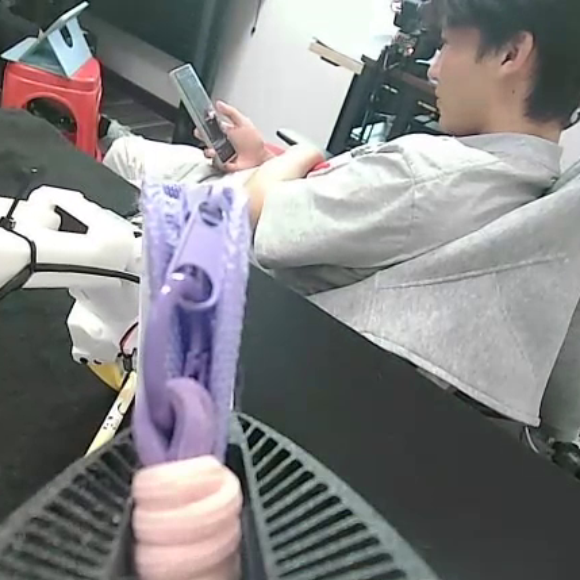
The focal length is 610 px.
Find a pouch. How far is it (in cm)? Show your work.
Position in the image: (194, 291)
Endpoints: (133, 415), (227, 416)
Size in the image = √((227 - 133)² + (416 - 415)²) = 94 px
Real size ≈ 1.7 cm
Distance = focal length × real size / size in the image = 610 × 1.7 / 94 = 11.0 cm
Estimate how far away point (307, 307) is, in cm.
61.1
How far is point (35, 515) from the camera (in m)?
0.103
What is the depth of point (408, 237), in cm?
67.6
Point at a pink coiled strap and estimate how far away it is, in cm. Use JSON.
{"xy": [188, 521], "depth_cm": 10.3}
